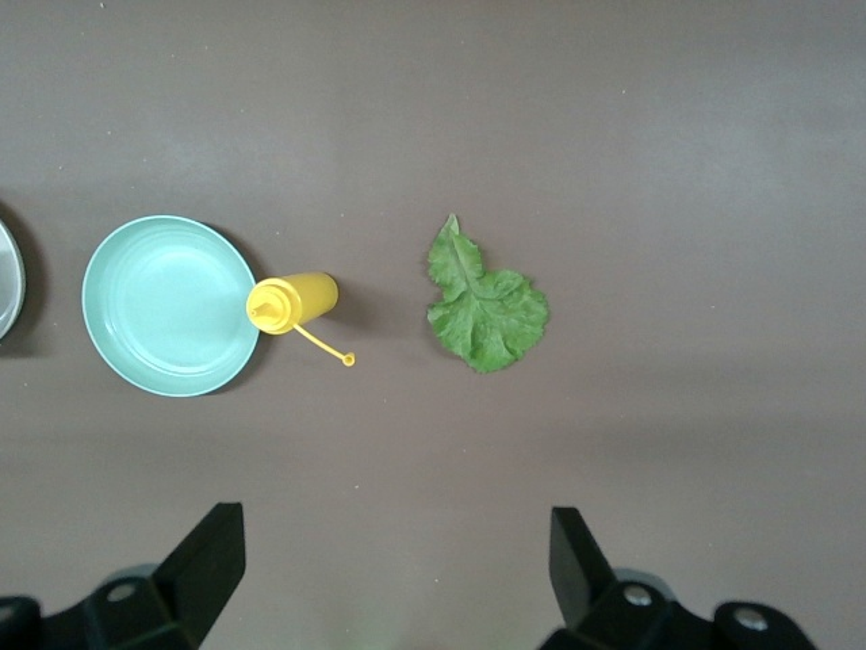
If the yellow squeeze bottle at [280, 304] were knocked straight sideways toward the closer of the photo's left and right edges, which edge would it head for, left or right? left
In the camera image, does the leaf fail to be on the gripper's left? yes
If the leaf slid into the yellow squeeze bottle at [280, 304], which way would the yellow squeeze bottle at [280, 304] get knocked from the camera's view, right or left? left
